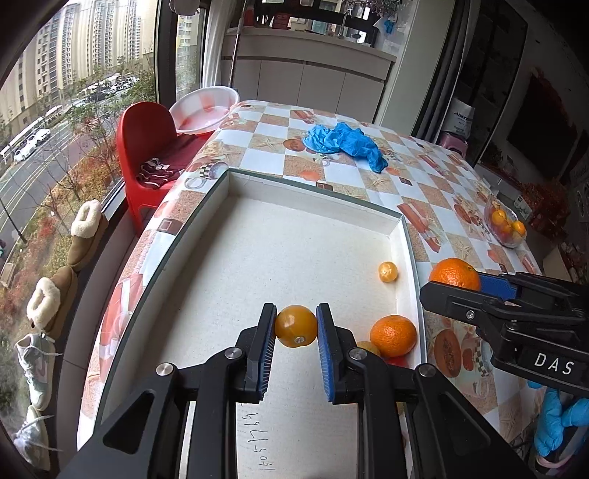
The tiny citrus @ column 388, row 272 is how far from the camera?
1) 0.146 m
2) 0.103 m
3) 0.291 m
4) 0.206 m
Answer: 4
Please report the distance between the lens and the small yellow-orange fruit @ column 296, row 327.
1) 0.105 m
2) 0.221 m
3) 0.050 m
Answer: 1
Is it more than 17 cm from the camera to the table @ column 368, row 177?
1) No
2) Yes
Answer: 2
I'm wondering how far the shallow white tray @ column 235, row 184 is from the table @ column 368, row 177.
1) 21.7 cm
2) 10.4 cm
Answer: 1
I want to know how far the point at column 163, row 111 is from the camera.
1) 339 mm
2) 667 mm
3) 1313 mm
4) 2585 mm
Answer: 2
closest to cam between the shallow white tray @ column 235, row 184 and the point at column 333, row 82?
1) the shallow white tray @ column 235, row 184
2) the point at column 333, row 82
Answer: 1
